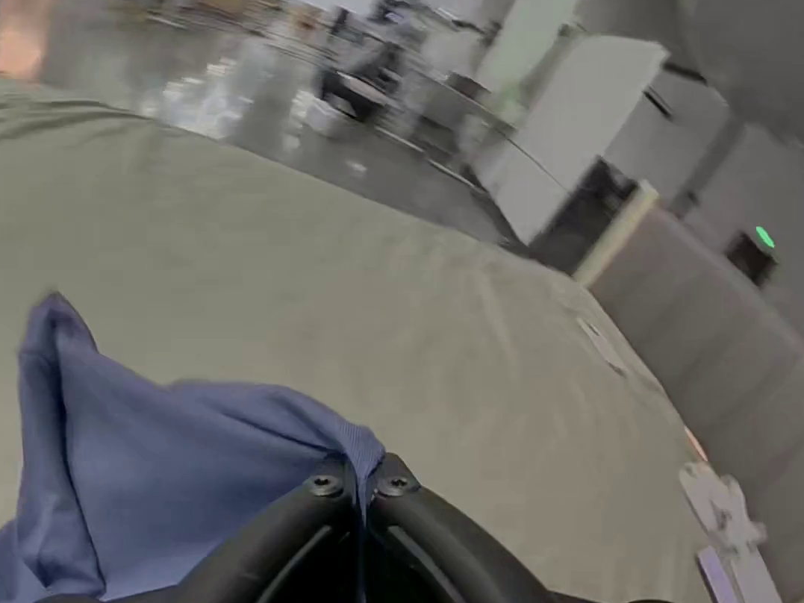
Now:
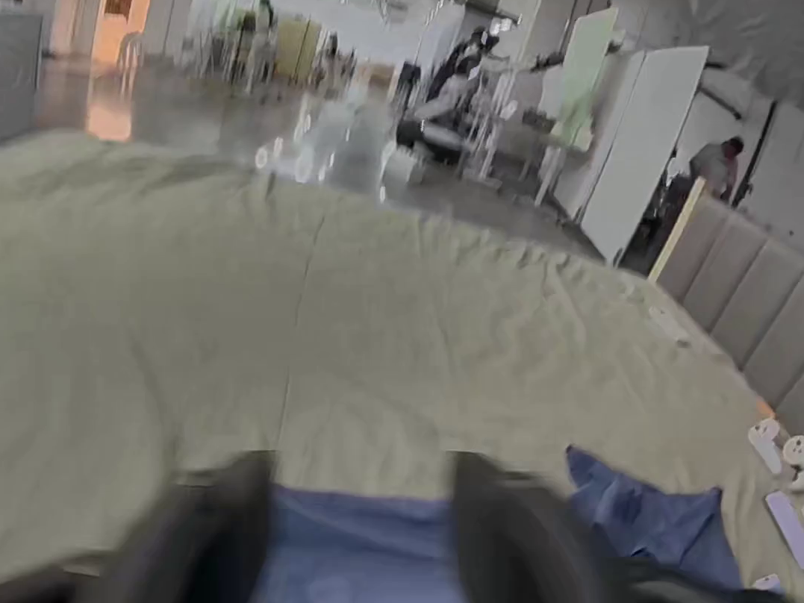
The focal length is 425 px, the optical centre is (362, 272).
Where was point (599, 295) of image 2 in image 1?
[529, 306]
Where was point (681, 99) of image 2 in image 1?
[628, 94]
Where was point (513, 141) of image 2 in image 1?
[434, 103]
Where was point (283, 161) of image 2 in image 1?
[185, 104]
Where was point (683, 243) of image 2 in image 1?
[625, 255]
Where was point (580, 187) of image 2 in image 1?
[499, 160]
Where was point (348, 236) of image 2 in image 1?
[234, 219]
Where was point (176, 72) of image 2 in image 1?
out of view
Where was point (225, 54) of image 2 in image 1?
out of view
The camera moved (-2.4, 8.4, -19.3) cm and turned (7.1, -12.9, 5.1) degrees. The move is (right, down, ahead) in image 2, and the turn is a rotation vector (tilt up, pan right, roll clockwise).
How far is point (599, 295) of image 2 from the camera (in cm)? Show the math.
In image 1: (529, 306)
Lens distortion: too large to triangulate
Depth by eye ≈ 95.9 cm
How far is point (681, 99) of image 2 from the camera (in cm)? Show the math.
In image 1: (628, 94)
Lens distortion: too large to triangulate
Depth by eye ≈ 221.9 cm
